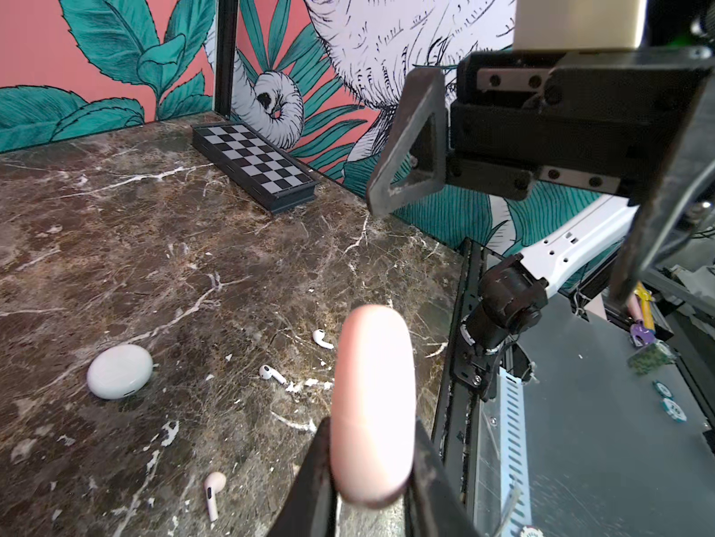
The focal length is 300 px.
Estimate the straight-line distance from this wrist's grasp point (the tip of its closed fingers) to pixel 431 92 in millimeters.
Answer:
147

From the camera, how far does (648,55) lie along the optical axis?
0.374 ft

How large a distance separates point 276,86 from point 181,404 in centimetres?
70.6

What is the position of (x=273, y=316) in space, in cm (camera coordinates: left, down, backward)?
(11.4, 6.0, -41.7)

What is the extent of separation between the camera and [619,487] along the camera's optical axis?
0.411 m

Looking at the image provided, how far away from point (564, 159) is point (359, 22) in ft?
2.082

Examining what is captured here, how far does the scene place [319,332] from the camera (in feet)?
1.346

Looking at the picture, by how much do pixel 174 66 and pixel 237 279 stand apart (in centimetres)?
53.3

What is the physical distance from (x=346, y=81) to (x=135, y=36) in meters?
0.408

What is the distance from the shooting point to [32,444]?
10.26 inches

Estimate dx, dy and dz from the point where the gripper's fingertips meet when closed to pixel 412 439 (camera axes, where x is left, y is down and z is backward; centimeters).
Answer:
(-1.0, -1.0, 2.3)

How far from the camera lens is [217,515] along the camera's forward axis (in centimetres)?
26.7

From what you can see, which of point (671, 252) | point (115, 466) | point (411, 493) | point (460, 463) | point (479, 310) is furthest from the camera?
point (479, 310)

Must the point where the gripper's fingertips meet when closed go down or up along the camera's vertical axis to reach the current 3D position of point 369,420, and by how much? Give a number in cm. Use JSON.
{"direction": "up", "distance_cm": 1.7}

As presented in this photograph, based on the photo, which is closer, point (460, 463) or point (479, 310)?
point (460, 463)

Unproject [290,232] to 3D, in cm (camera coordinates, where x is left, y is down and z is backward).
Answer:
(12.0, -6.2, -54.7)

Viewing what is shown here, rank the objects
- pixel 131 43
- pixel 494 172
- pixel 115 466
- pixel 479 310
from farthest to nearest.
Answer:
1. pixel 131 43
2. pixel 479 310
3. pixel 115 466
4. pixel 494 172

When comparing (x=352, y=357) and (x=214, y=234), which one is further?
(x=214, y=234)

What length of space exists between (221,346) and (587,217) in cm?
49.5

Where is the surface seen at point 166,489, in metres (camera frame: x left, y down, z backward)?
(0.162, 0.175, -0.268)

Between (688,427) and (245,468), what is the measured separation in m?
0.765

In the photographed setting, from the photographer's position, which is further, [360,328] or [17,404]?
[17,404]

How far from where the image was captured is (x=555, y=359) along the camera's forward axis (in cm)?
54.9

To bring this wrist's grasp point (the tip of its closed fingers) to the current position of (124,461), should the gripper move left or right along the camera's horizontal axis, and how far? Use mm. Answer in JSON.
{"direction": "left", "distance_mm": 203}

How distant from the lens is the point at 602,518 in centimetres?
37.3

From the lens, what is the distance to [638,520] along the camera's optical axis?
38.8 centimetres

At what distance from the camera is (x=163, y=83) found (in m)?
0.657
